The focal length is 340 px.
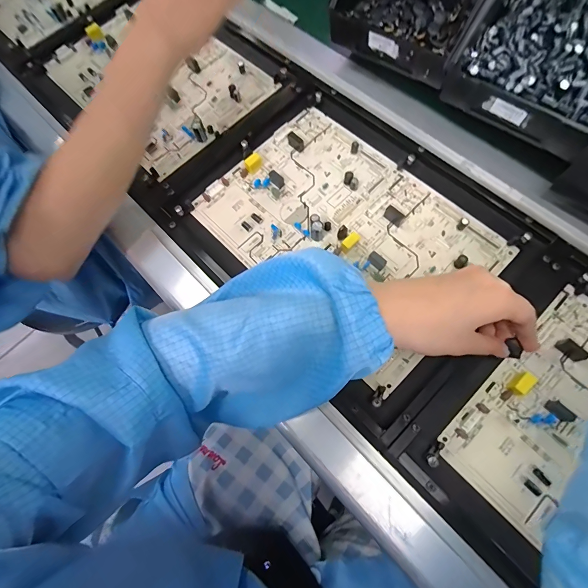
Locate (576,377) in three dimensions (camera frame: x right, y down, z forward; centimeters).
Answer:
(24.4, 7.2, 29.2)

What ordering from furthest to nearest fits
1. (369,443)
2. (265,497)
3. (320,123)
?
(265,497) → (320,123) → (369,443)

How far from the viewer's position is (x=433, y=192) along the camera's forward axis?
0.363 m

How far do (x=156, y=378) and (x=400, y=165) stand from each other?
32.0 centimetres

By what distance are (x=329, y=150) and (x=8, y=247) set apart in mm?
324

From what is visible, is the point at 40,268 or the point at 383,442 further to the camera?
the point at 40,268

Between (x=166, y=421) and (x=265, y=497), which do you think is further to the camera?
(x=265, y=497)

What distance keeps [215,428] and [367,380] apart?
0.974 feet

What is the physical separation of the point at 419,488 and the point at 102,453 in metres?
0.238

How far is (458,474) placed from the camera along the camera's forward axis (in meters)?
0.274

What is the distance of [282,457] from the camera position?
48.1cm

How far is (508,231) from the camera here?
0.338 m

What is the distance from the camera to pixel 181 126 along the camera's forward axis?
0.416 m

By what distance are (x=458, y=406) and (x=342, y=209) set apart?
0.221 metres

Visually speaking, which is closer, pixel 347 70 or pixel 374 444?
pixel 374 444

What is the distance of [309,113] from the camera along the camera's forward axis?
1.350ft

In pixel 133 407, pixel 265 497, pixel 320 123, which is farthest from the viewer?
pixel 265 497

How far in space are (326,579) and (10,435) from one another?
395 millimetres

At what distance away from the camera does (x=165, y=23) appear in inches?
11.31

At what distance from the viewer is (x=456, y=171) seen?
1.197 feet

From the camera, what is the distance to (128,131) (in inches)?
12.23

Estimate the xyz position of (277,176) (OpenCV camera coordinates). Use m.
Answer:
(-0.019, -0.131, 0.378)

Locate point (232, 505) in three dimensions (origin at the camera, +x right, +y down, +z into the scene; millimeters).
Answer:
(-79, 272, 436)
